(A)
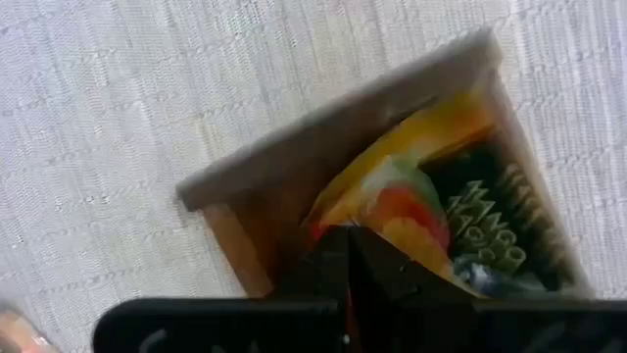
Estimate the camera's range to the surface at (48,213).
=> approximately 10.8 cm
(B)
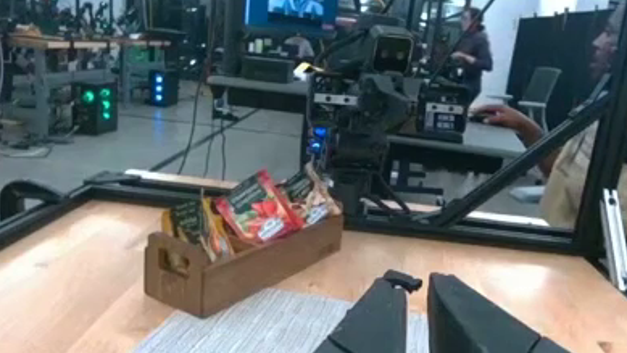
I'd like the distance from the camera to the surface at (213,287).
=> approximately 47.4 cm
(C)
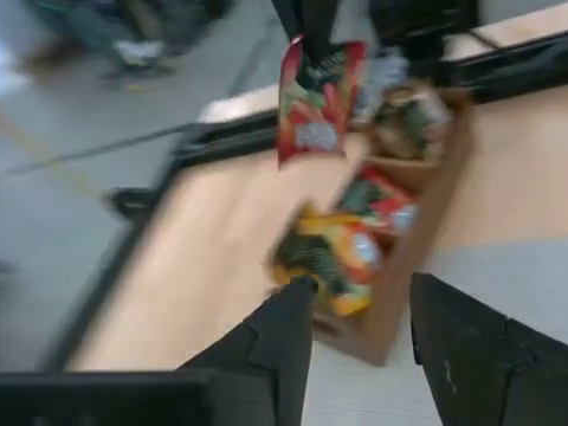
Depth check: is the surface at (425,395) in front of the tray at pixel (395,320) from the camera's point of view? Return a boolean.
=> true
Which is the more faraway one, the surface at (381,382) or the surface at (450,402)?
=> the surface at (381,382)
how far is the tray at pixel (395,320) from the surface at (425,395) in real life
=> approximately 5.4 cm
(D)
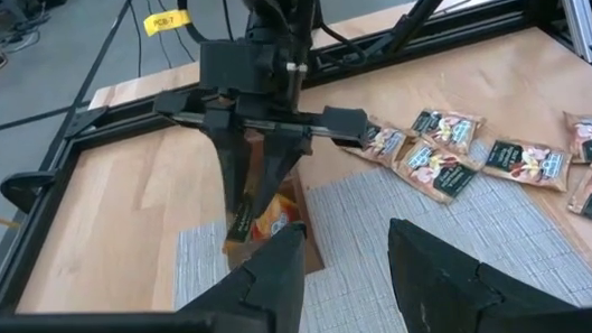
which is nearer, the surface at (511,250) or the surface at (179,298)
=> the surface at (511,250)
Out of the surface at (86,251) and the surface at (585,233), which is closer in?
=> the surface at (585,233)
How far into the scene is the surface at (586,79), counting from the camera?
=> approximately 42.4 cm
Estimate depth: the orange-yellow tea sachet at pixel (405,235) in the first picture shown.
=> approximately 9.7 cm
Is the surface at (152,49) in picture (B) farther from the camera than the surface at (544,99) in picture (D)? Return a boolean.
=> true
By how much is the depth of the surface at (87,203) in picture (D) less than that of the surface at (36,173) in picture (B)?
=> 325.0 cm
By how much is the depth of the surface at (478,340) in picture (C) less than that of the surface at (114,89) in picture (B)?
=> 506.9 cm
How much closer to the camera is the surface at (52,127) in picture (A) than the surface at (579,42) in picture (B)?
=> 397.0 cm
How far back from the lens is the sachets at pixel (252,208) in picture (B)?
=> approximately 56.7 cm
